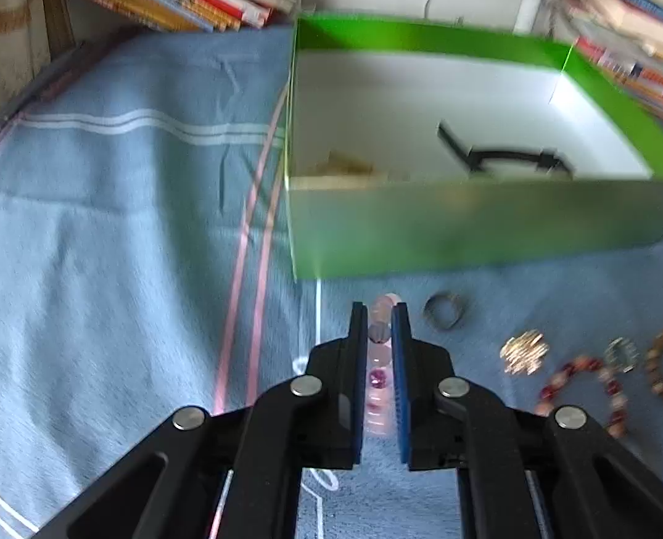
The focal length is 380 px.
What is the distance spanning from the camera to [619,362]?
0.18m

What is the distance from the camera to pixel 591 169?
272 millimetres

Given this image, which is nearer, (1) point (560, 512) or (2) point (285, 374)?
(1) point (560, 512)

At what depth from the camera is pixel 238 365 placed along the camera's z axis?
0.18m

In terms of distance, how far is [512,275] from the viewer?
8.41 inches

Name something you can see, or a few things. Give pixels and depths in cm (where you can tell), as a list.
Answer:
- green box (475, 226): 17.9 cm
- gold flower brooch (525, 351): 17.2 cm
- pink bead bracelet (377, 368)
- red bead bracelet (583, 396)
- dark ring (445, 311)

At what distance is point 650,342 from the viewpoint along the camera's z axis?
0.593ft

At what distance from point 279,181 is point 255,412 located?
20.3cm

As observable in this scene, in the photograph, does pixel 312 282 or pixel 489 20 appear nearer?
pixel 312 282

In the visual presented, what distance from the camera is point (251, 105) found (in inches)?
11.99

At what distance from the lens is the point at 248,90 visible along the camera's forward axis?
1.047ft

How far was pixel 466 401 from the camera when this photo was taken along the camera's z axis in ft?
0.24

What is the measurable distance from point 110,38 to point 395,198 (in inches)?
20.54

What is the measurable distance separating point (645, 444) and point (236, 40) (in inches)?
20.67

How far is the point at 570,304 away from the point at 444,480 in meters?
0.13

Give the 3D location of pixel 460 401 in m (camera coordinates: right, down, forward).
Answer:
(0.026, 0.028, 0.072)

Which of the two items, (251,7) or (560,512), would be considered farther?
(251,7)

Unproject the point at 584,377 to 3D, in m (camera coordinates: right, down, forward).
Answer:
(0.139, 0.067, 0.174)
